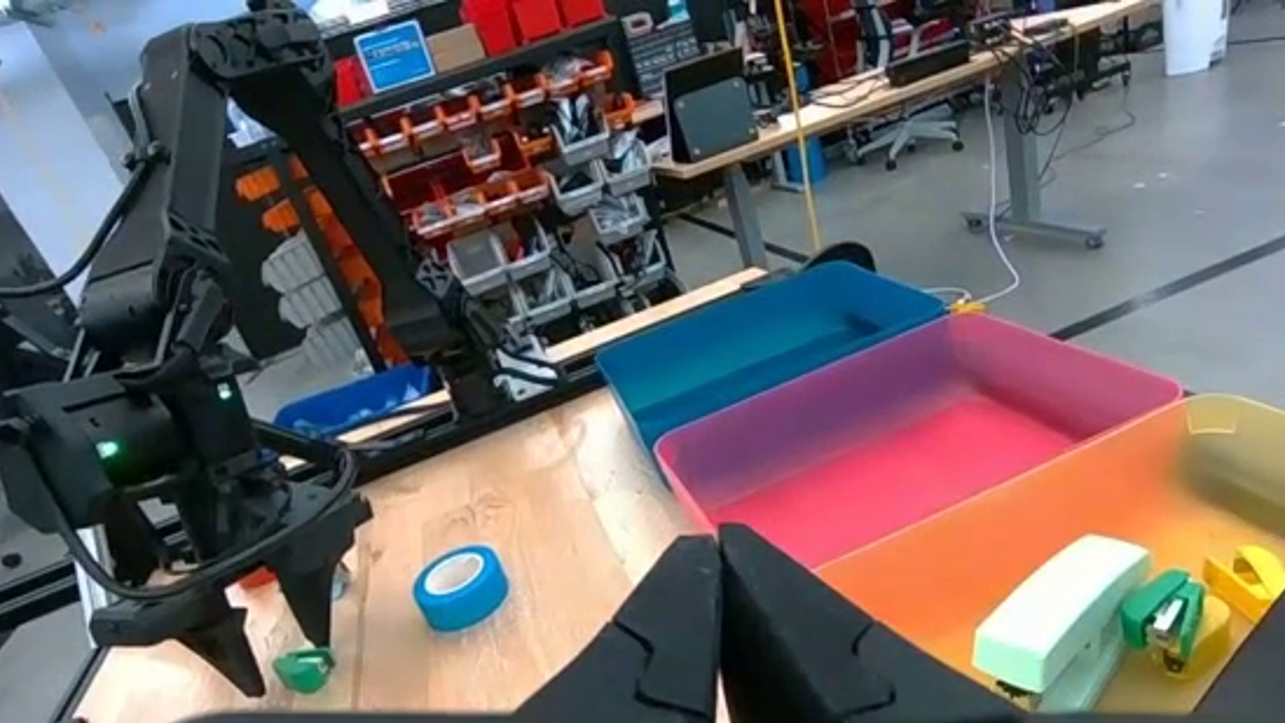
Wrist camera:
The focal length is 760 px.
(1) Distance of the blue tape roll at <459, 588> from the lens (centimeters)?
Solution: 50.9
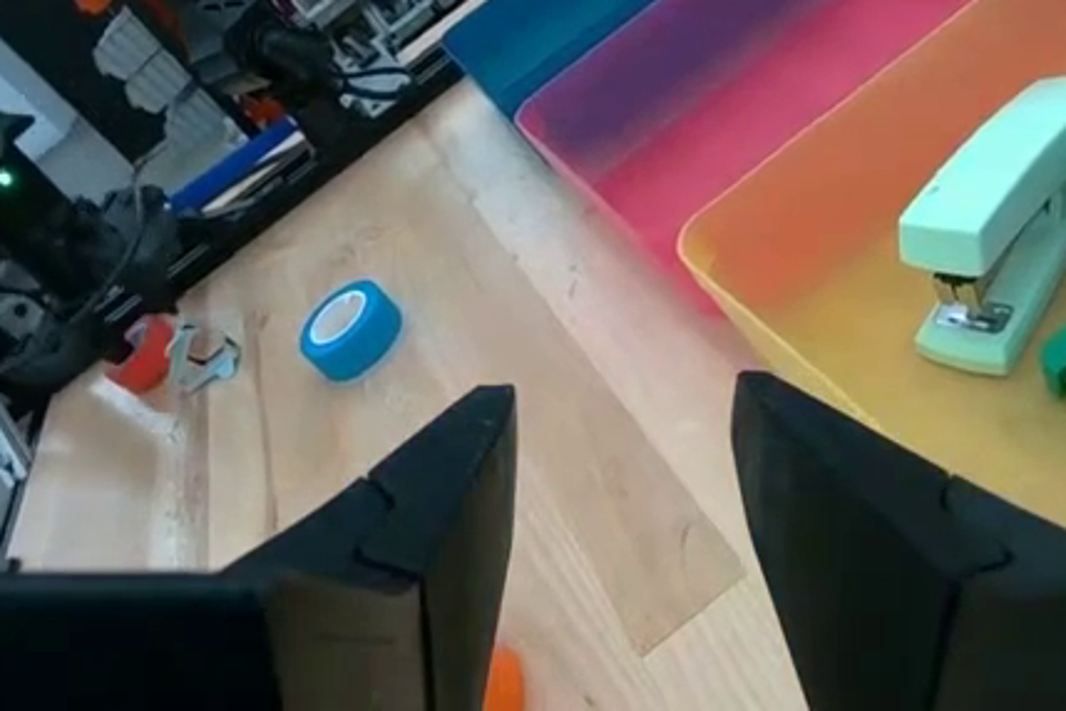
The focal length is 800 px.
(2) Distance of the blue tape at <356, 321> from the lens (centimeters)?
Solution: 48.6
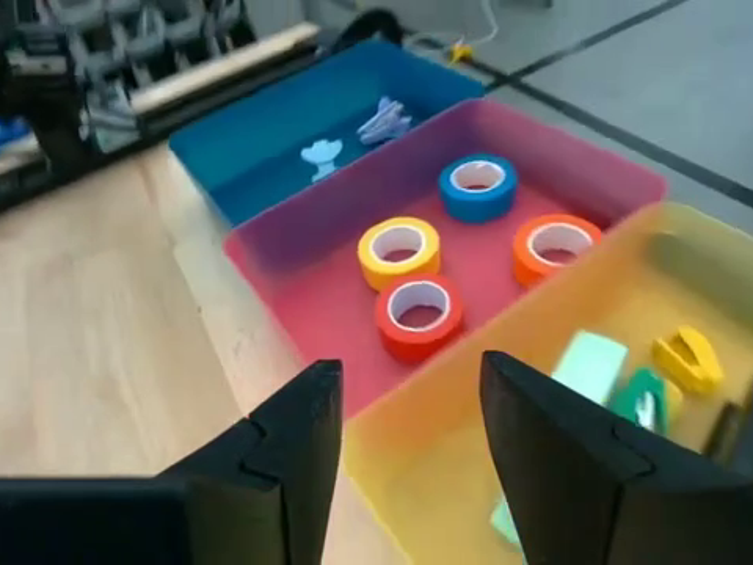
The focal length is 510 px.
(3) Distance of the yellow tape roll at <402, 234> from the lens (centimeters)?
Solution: 40.1
